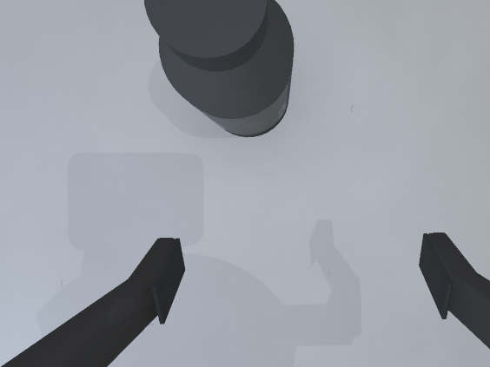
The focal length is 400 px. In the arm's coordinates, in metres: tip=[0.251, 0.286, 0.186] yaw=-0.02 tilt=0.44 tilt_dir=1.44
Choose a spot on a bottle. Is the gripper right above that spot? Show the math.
Bottle: at (225, 49)
Spot straight below the gripper: (291, 212)
Offset right in the picture ≈ -0.018 m
Offset up in the picture ≈ 0.054 m
Picture right, in the arm's axes = (cos(yaw), sin(yaw)) = (cos(-0.02), sin(-0.02)) = (1.000, -0.020)
Picture up, in the arm's axes = (-sin(yaw), cos(yaw)) = (0.020, 1.000)
Move = offset right * picture right + offset up * picture up = -0.018 * (1.000, -0.020) + 0.054 * (0.020, 1.000) = (-0.017, 0.054) m
Goal = tip + move = (0.251, 0.286) + (-0.017, 0.054) = (0.234, 0.340) m
Distance to move = sqrt((-0.017)^2 + 0.054^2) = 0.057 m
Lined up (within 0.02 m)? 0.057 >= 0.02, so no
